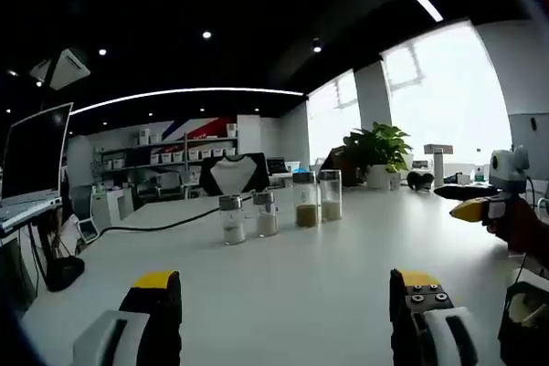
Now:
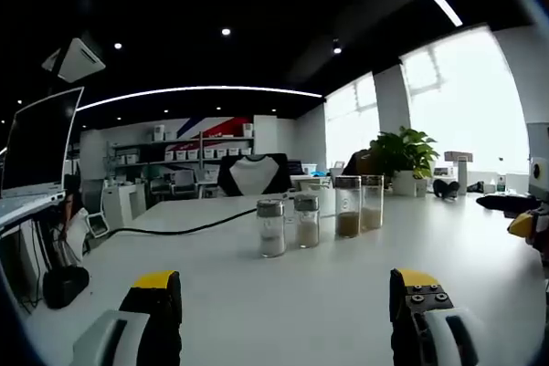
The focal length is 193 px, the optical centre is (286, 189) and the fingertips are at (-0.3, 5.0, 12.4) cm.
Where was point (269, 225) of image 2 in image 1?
[231, 218]
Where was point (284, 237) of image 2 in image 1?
[243, 227]
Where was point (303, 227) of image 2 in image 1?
[262, 219]
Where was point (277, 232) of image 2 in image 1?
[236, 223]
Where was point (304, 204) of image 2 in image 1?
[260, 198]
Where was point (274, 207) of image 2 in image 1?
[232, 201]
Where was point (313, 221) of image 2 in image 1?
[271, 213]
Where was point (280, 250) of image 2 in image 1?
[240, 238]
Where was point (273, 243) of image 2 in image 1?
[232, 232]
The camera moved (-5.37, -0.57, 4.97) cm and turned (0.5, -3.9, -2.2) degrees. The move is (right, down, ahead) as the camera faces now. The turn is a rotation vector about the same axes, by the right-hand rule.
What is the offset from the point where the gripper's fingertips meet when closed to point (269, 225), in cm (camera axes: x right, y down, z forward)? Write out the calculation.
In image 1: (231, 218)
Lens distortion: too large to triangulate
Depth ≈ 28.7 cm
Right of the camera ≈ -2.7 cm
Down from the camera ≈ 5.5 cm
From the fingertips = (right, down, depth) − fingertips = (-2.7, 5.5, 28.7) − (-0.3, 5.0, 12.4) = (-2.4, 0.5, 16.3) cm
Between the fingers? no
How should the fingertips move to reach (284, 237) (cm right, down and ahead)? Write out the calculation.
In image 1: (243, 227)
Lens distortion: small
With the camera's turn undone = (243, 227) rotated by (-0.5, 3.9, 2.2) degrees = (255, 227)
Shift in x = 255 − 284 = -29 px
Pixels from centre = 255 − 286 = -31 px
Depth = (focal length × move right − pixels from centre × move ahead) / shift = (193 × (-5.37) − (-31) × 4.97) / (-29) = (-1036.41 − (-154.07)) / (-29) = -882.34 / (-29) = 30.4 cm
Right of the camera ≈ -0.4 cm
Down from the camera ≈ 7.8 cm
From the fingertips = (right, down, depth) − fingertips = (-0.4, 7.8, 30.4) − (-0.3, 5.0, 12.4) = (-0.1, 2.8, 18.0) cm
Between the fingers? no
